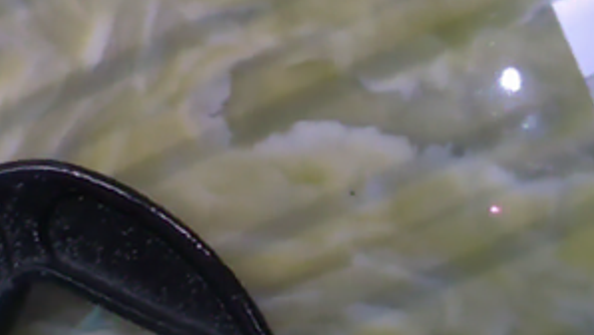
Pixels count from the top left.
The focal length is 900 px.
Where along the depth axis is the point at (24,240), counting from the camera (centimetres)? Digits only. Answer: 30.8
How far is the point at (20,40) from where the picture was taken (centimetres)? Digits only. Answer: 32.4
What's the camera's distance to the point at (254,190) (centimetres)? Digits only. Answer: 32.9
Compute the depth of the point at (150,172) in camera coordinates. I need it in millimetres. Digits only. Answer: 326
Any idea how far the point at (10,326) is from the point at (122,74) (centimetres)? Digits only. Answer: 10.1
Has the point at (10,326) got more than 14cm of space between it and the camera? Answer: yes
